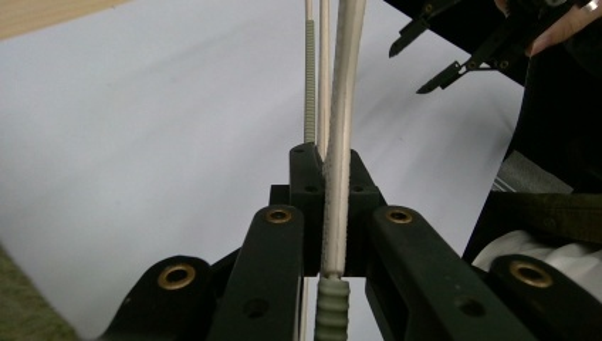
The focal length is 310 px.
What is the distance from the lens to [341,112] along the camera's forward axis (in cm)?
7.7

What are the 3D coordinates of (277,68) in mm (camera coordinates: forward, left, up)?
(394, 30, 130)

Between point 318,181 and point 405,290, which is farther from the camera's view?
point 318,181

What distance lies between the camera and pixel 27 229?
229 mm

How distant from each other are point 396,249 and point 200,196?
0.783 feet

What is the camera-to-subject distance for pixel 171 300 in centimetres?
5.5

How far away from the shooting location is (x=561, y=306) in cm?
5.4

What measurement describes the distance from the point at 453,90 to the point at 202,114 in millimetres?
372

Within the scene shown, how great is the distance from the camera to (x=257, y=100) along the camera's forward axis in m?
0.36

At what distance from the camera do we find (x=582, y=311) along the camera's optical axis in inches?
2.07

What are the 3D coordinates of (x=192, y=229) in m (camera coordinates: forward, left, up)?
(0.260, 0.092, -0.050)

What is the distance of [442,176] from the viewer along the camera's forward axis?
14.49 inches

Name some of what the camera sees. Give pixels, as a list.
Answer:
- hanger [344,84]

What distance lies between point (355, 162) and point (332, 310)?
0.178 ft

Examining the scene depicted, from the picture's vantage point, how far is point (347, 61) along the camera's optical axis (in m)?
0.07

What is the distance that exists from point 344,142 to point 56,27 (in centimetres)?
41.6

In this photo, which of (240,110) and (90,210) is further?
(240,110)

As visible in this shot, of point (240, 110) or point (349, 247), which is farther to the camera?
point (240, 110)
